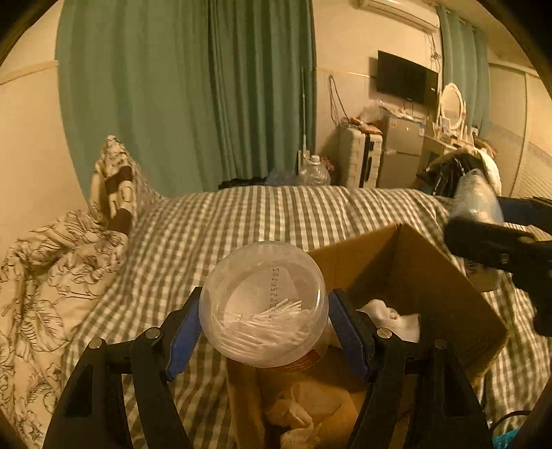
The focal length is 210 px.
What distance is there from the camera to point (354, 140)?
4.618 feet

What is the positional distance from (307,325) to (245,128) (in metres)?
2.067

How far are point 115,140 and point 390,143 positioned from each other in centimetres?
180.5

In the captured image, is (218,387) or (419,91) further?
(419,91)

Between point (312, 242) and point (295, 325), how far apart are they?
25.2cm

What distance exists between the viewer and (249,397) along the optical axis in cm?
13.5

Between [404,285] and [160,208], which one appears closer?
[404,285]

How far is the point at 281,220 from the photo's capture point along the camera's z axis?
15.30 inches

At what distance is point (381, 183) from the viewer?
5.323ft

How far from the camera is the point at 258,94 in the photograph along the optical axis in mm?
1634

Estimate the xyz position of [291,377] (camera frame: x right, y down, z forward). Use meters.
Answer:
(0.025, 0.144, 0.183)

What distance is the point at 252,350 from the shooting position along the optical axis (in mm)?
84

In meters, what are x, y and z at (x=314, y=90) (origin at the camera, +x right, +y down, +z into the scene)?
(0.431, -1.330, 1.571)

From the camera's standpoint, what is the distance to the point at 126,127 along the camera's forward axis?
2.109ft

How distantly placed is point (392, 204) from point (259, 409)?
1.426 feet

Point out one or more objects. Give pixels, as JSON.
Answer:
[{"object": "open cardboard box", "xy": [449, 294]}]

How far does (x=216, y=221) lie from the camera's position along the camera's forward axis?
0.400 meters

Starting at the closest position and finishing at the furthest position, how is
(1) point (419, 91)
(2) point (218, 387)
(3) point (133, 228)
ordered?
(2) point (218, 387) → (3) point (133, 228) → (1) point (419, 91)
